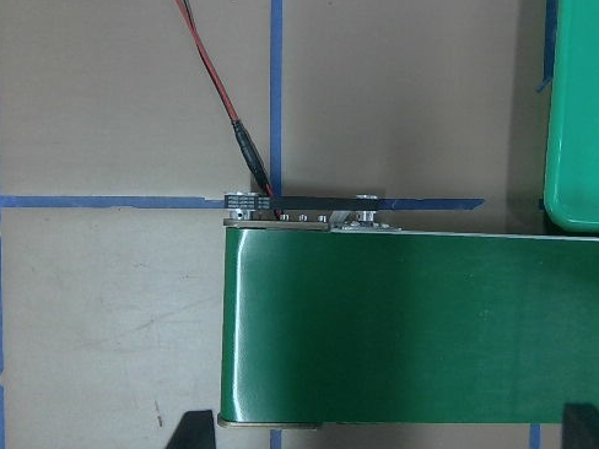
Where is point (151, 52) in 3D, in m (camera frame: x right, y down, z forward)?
(-0.126, -0.147, 0.493)

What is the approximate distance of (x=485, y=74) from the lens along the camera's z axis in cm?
49.6

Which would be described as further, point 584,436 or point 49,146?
point 49,146

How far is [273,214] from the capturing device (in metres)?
0.45

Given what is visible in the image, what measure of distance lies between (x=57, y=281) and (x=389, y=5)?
37.5cm

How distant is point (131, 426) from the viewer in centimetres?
51.6

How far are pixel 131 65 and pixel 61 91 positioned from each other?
0.06m

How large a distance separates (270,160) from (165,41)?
0.441ft

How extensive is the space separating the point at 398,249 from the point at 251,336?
0.13 m

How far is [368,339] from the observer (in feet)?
1.43

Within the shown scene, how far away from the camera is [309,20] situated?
0.49 metres

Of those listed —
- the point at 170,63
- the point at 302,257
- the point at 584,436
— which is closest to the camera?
the point at 584,436

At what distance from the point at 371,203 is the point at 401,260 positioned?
0.06 metres

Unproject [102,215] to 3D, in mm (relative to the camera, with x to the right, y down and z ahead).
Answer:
(-169, -8, 503)

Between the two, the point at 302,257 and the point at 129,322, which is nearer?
the point at 302,257

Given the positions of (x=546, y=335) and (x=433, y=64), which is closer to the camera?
(x=546, y=335)

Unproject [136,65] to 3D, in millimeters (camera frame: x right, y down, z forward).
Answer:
(-138, -136, 494)

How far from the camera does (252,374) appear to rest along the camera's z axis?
437mm

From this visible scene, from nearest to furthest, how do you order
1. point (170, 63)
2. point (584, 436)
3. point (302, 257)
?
point (584, 436), point (302, 257), point (170, 63)

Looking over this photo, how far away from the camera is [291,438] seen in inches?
20.36

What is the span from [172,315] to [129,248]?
7.0 centimetres

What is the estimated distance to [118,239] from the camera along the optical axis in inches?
19.86

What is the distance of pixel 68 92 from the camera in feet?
1.62
